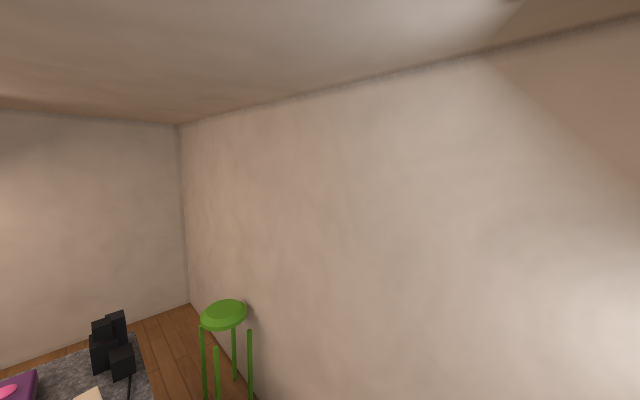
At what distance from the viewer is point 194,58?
83.8 centimetres

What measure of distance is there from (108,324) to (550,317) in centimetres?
215.0

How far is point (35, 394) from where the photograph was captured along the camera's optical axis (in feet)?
4.296

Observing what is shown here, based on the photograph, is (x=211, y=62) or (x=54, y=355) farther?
(x=54, y=355)

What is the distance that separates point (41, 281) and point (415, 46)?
364.4 centimetres

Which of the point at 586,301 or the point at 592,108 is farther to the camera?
the point at 586,301

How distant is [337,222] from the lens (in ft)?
3.981

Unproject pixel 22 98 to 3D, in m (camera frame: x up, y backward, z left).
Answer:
(0.679, -1.643, 1.991)

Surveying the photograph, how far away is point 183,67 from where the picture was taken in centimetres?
93.2

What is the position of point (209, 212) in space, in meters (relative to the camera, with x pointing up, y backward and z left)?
(-0.127, -2.499, 1.125)

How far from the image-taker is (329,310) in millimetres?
1324

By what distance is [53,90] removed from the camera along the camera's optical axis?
1381 millimetres

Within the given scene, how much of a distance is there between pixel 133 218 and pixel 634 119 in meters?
3.658

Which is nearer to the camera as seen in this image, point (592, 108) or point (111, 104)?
point (592, 108)

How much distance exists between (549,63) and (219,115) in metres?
2.082

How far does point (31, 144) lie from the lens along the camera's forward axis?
2.217 meters

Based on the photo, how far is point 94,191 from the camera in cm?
255.6

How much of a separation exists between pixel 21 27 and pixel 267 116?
1.020 m

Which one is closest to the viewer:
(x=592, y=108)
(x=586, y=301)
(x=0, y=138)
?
(x=592, y=108)

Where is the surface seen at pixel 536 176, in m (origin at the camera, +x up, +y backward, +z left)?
(0.063, -0.661, -0.583)

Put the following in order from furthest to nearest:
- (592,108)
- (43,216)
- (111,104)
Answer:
(43,216) > (111,104) > (592,108)

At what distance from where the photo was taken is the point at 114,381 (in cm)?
141.3

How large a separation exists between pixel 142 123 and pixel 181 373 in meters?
2.620
